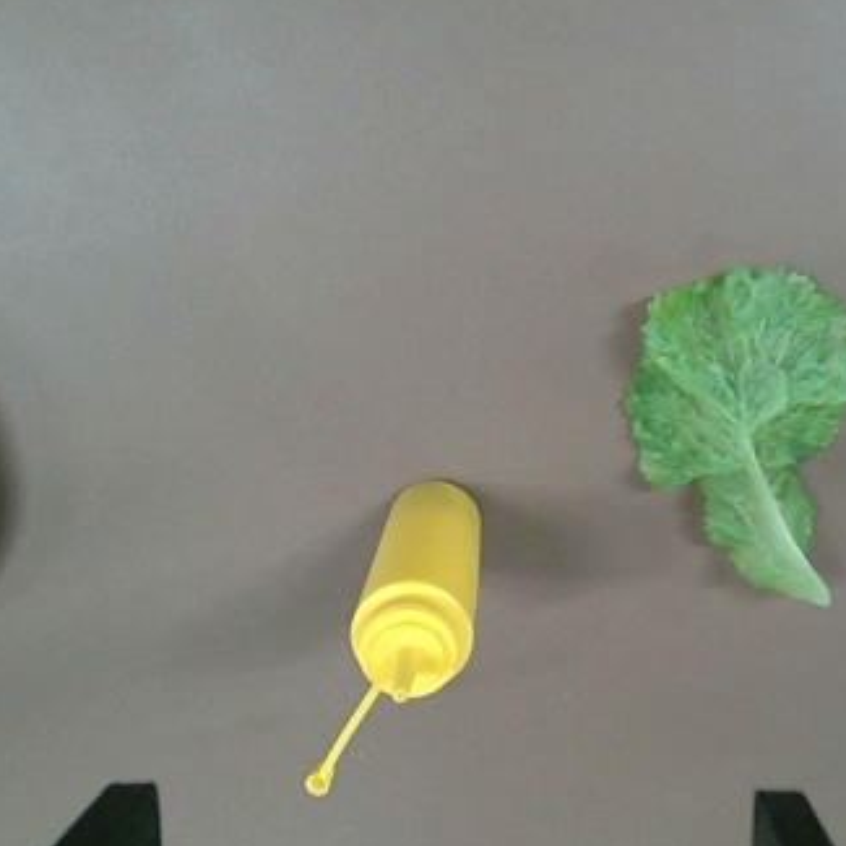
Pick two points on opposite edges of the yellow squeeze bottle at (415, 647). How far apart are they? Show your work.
Real size: about 4.6 cm
Edges: (351, 630), (466, 662)
Size in pixels = sqrt((466 - 351)^2 + (662 - 630)^2) = 119 px
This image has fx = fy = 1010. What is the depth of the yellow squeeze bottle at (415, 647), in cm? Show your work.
Depth = focal length * real size / size in pixels = 1010 * 4.6 / 119 = 39.0 cm
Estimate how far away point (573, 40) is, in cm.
46.0
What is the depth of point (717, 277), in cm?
49.1
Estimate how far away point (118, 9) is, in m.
0.46
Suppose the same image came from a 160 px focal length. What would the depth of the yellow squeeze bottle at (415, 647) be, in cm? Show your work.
Depth = focal length * real size / size in pixels = 160 * 4.6 / 119 = 6.2 cm
